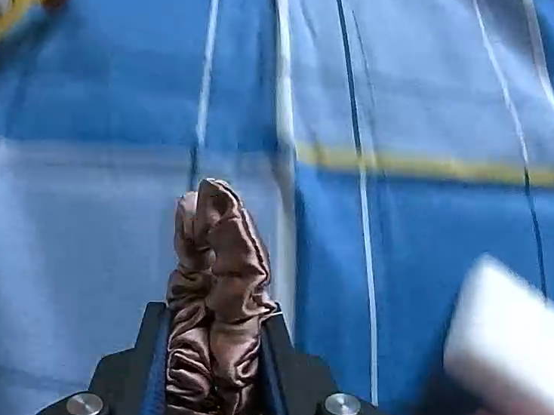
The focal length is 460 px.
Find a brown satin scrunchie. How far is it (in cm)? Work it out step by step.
Location: (219, 338)
Endpoints: (169, 333), (260, 334)
Size in pixels = sqrt((260 - 169)**2 + (334 - 333)**2) = 91 px
Physical size ~ 2.2 cm
Depth = focal length * physical size / size in pixels = 460 * 2.2 / 91 = 11.1 cm
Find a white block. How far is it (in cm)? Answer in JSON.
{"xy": [532, 361], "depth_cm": 13.1}
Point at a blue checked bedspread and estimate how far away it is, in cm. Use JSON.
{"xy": [411, 29], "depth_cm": 24.1}
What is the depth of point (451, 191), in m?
0.198
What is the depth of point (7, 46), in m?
0.240
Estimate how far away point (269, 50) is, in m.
0.233
